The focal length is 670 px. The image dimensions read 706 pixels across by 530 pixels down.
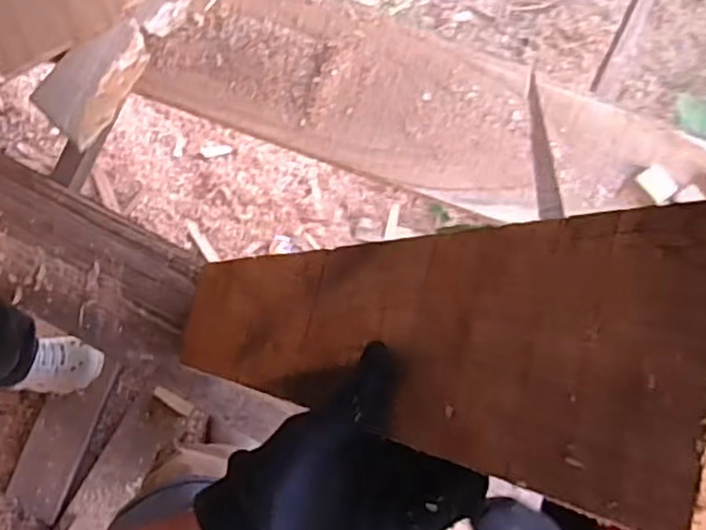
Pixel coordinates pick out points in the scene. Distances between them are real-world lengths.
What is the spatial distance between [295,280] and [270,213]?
1.044m

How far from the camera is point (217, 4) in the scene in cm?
78.8

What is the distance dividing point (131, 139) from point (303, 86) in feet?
2.597

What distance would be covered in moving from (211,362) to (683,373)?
447 millimetres

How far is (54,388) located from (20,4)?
31.42 inches

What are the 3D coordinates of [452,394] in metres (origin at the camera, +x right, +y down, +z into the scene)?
(0.044, 0.064, 0.351)

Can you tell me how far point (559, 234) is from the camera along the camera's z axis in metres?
0.324

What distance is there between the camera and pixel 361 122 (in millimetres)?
809

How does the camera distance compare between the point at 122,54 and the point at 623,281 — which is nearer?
the point at 623,281

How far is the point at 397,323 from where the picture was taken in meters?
0.406

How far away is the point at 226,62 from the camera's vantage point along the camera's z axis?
30.97 inches

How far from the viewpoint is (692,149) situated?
0.876 metres

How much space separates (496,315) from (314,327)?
0.594 ft

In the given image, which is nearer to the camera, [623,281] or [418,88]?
[623,281]

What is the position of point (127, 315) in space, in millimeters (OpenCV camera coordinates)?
(-268, 60, 746)

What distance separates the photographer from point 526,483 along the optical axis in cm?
29.8

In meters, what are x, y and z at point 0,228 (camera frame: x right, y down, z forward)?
(-0.428, -0.046, 0.735)

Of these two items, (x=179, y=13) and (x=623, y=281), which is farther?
(x=179, y=13)

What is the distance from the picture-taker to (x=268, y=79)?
793 mm

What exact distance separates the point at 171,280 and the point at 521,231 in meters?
0.508

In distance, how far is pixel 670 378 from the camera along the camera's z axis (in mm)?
261
